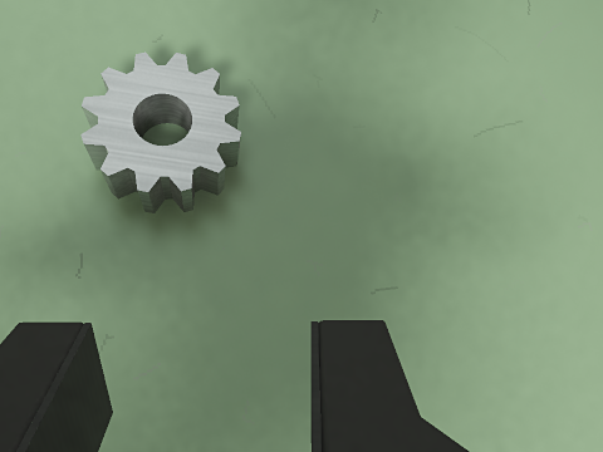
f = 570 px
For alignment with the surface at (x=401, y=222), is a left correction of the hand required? no
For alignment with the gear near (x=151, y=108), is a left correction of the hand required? yes
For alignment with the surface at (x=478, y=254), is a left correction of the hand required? no
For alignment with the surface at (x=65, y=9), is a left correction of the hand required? yes
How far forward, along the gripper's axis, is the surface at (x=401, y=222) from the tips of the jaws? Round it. approx. 10 centimetres
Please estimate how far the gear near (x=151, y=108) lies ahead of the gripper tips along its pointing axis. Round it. approx. 10 centimetres
